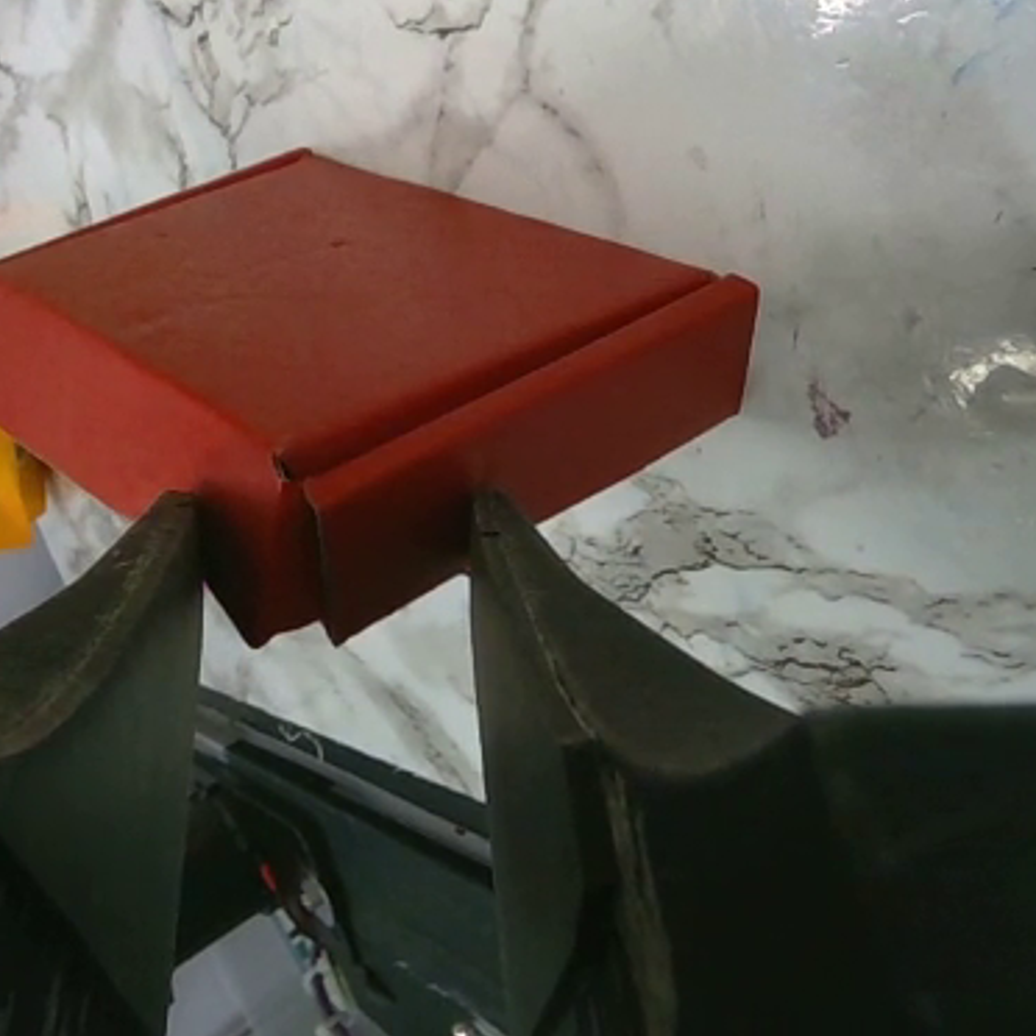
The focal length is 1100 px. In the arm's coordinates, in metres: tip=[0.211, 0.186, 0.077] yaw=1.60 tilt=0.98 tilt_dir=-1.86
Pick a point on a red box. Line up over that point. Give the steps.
Red box: at (316, 343)
Going straight down, the gripper lands at: (689, 354)
Gap right in the image ≈ -0.020 m
Gap up in the image ≈ 0.015 m
Image right, in the arm's axes = (cos(yaw), sin(yaw)) = (cos(1.60), sin(1.60)) = (-0.029, 1.000)
Image up, in the arm's axes = (-sin(yaw), cos(yaw)) = (-1.000, -0.029)
Move = gap right × image right + gap up × image up = -0.020 × (-0.029, 1.000) + 0.015 × (-1.000, -0.029) = (-0.014, -0.020) m
Goal = tip + move = (0.211, 0.186) + (-0.014, -0.020) = (0.197, 0.166) m
Distance to move = √((-0.014)² + (-0.020)²) = 0.024 m
Lined up already (within 0.02 m)? 0.024 ≥ 0.02, so no
